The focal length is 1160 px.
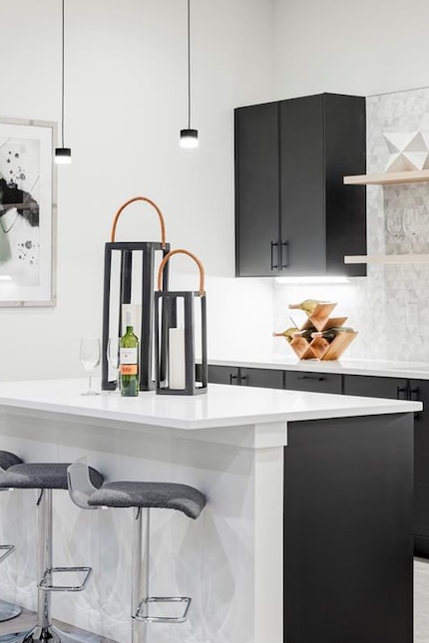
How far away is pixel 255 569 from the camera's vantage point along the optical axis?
3739 mm

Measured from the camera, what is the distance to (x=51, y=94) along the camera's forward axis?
6351mm

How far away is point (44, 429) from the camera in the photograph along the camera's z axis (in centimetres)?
470

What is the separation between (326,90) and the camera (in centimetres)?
686

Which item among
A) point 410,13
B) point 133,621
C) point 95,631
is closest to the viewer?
point 133,621

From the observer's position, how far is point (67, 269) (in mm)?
6414

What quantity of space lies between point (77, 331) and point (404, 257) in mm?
1852

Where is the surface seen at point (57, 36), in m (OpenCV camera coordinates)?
(-0.87, -1.58, 6.35)

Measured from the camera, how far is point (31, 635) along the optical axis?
418 centimetres

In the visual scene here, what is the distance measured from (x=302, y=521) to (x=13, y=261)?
285 cm

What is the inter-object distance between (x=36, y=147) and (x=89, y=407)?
269 cm

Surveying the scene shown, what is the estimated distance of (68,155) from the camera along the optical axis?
5553mm

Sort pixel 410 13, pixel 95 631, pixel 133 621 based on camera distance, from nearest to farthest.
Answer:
pixel 133 621, pixel 95 631, pixel 410 13

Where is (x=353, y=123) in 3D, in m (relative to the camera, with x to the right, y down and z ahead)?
(0.78, -1.12, 6.51)

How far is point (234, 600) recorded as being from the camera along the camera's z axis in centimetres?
381

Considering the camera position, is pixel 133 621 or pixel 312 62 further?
pixel 312 62

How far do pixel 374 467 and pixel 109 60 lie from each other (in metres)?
3.38

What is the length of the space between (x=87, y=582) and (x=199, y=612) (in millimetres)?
691

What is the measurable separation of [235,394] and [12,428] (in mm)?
1052

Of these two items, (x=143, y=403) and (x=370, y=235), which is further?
(x=370, y=235)

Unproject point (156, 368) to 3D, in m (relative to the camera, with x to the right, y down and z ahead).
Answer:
(-0.22, 0.17, 4.33)

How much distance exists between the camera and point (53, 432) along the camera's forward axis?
465cm

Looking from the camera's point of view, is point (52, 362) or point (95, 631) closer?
point (95, 631)
